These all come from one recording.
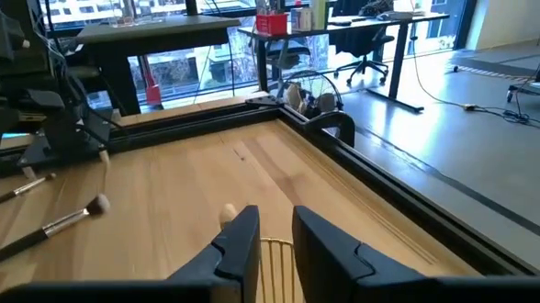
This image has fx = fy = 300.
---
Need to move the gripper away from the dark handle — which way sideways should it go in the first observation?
right
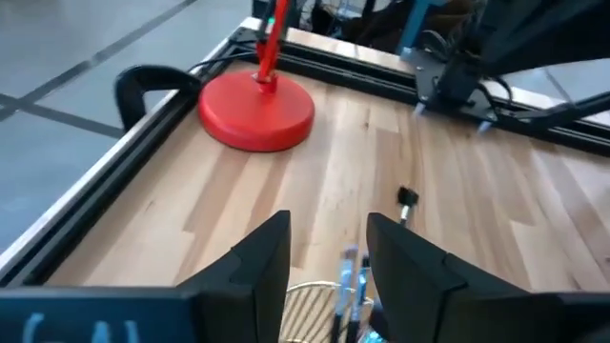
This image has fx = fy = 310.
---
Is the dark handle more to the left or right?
left
